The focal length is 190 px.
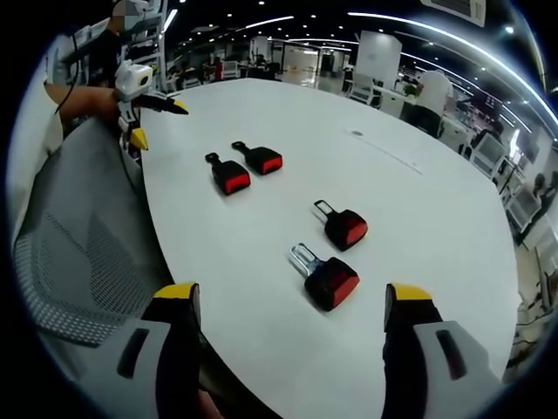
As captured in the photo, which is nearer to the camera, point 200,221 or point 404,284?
point 404,284

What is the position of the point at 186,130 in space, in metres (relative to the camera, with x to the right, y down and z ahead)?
(-0.342, -0.277, 0.539)

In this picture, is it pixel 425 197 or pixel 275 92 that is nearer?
pixel 425 197

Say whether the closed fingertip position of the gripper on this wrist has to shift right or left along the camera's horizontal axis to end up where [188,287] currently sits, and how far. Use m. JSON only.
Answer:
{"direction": "left", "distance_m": 0.061}

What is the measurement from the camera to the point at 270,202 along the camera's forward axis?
1.026ft

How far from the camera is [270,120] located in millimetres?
626

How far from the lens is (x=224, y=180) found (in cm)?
29.8

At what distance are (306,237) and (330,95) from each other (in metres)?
1.239

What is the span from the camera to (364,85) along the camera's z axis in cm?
255.7

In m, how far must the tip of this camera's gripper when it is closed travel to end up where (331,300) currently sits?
0.079

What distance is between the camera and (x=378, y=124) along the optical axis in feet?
2.643

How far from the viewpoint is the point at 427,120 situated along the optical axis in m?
1.657

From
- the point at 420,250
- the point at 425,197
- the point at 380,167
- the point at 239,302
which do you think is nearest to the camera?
the point at 239,302

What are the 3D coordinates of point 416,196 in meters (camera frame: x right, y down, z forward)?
(0.320, -0.032, 0.369)

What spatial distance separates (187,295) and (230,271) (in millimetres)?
134

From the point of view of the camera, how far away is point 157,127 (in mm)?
591

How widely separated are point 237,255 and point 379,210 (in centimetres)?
26.3

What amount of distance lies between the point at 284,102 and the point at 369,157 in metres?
0.572

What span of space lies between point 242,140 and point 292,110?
390 mm

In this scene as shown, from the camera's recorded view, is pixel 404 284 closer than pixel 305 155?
Yes

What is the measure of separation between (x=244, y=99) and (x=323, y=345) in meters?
1.053

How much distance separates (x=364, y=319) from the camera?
0.587ft

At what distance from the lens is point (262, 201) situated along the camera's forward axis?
0.313m

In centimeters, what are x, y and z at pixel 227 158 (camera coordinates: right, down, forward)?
(-13.1, -12.0, 40.8)

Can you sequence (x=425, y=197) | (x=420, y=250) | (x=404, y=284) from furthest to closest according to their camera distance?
(x=425, y=197), (x=420, y=250), (x=404, y=284)

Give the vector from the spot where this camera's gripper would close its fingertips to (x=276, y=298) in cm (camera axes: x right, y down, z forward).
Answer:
(-1.3, 4.0, 7.2)

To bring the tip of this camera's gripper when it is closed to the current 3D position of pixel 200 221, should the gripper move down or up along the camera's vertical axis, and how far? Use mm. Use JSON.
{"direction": "up", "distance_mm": 44}
